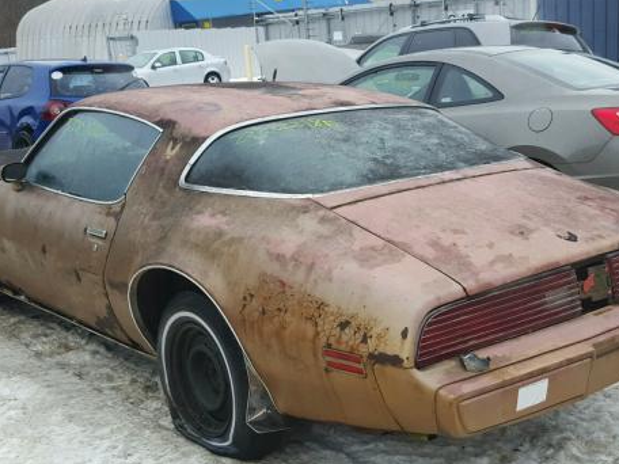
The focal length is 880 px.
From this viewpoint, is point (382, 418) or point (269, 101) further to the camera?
point (269, 101)

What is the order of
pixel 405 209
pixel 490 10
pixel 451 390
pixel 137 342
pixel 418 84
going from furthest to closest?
pixel 490 10
pixel 418 84
pixel 137 342
pixel 405 209
pixel 451 390

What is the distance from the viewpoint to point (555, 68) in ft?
19.8

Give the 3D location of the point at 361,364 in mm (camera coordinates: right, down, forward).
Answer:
(156, 395, 2624)

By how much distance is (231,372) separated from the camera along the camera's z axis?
10.3ft

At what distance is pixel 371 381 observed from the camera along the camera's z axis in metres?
2.61

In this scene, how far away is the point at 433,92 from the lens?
20.7 ft

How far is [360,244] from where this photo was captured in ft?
9.36

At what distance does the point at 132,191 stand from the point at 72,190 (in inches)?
22.4

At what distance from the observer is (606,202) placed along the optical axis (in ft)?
11.0

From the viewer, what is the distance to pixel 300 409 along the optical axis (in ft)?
9.61

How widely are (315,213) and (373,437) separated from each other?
103cm

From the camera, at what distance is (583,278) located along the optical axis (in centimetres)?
290

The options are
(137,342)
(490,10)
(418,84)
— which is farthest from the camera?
(490,10)

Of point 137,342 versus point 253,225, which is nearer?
point 253,225

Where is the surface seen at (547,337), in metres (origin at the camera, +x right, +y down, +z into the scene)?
(0.74, 0.33, 2.73)

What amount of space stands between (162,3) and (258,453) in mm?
40542

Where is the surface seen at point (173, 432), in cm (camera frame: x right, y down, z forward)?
(-56, 82, 361)

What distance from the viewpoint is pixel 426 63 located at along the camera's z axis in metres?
6.40

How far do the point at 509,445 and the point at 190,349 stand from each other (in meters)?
1.28

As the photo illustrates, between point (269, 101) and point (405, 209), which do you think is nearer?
point (405, 209)

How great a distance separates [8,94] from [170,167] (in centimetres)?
778

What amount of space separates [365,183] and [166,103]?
3.72ft
